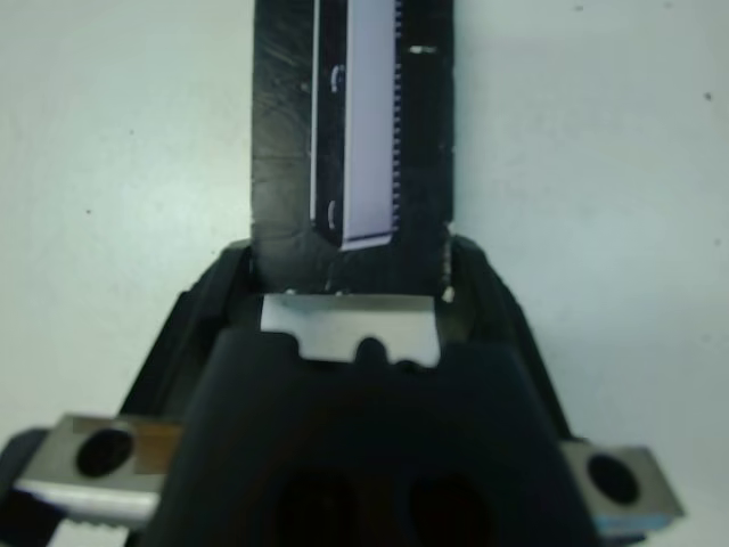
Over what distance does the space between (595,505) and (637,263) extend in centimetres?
11.8

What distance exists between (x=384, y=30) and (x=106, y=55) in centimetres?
10.6

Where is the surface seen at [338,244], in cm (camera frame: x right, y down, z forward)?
(-0.3, -0.9, 9.7)

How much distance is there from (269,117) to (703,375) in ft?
0.611

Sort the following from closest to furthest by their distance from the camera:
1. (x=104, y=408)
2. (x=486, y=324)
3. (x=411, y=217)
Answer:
(x=486, y=324) < (x=411, y=217) < (x=104, y=408)

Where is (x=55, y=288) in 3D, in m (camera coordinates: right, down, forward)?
(-0.109, 0.005, 0.124)

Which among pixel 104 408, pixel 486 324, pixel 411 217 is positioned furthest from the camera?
pixel 104 408

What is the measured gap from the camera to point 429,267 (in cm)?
9.6

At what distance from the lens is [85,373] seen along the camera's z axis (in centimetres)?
12.4

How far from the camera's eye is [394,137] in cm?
9.8

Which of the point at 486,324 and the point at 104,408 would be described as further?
the point at 104,408

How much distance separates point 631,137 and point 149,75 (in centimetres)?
18.6

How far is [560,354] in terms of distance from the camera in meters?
0.127

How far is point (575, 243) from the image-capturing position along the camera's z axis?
12.8cm

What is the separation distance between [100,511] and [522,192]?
0.475ft

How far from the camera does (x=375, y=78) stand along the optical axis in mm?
99

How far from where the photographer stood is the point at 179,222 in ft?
0.417

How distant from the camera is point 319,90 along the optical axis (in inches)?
3.88

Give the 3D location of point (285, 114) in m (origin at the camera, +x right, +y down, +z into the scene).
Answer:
(-0.018, -0.047, 0.099)

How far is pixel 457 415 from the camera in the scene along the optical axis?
0.049m

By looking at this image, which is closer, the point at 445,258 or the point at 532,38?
the point at 445,258

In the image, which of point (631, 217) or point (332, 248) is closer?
point (332, 248)

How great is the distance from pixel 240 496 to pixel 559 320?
0.422ft
